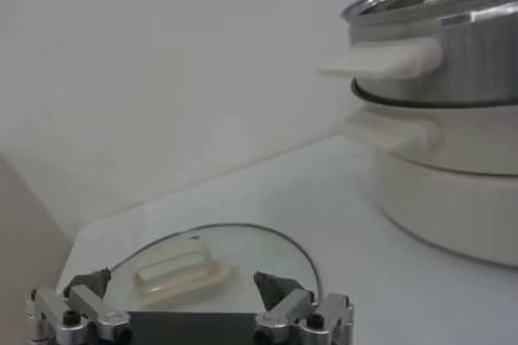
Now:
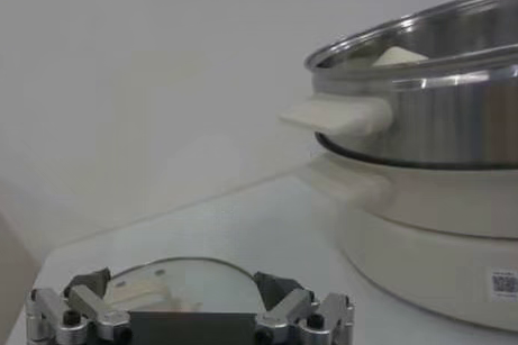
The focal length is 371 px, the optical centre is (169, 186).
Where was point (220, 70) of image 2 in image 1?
[246, 36]
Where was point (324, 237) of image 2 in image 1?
[359, 198]
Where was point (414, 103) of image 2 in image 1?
[463, 39]
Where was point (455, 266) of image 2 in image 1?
[508, 209]
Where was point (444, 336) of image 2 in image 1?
[495, 283]
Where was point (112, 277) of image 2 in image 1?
[147, 245]
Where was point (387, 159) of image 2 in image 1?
[434, 102]
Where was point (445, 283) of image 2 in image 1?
[496, 228]
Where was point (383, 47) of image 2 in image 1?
out of view
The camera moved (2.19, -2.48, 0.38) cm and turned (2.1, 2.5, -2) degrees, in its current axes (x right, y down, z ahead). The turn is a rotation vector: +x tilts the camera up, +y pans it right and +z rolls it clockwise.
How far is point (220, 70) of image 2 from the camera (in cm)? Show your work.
Same point in image 1: (246, 36)
Lens distortion: small
Without the rotation = (246, 36) rotated by (-2.1, -2.5, 2) degrees = (233, 55)
Disparity in y = 55 - 70 = -15 px
Pixels from centre = 55 - 186 = -131 px
Depth = (focal length * move down - pixels from centre * move ahead) / disparity = (371 * (-2.48) - (-131) * 0.38) / (-15) = (-920.08 - (-49.78)) / (-15) = -870.3 / (-15) = 58.0 cm
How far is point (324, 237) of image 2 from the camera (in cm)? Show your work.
Same point in image 1: (359, 198)
Lens distortion: small
Without the rotation = (359, 198) rotated by (-2.1, -2.5, 2) degrees = (339, 217)
Disparity in y = 217 - 237 = -20 px
Pixels from centre = 217 - 186 = 31 px
Depth = (focal length * move down - pixels from centre * move ahead) / disparity = (371 * (-2.48) - 31 * 0.38) / (-20) = (-920.08 - 11.78) / (-20) = -931.86 / (-20) = 46.6 cm
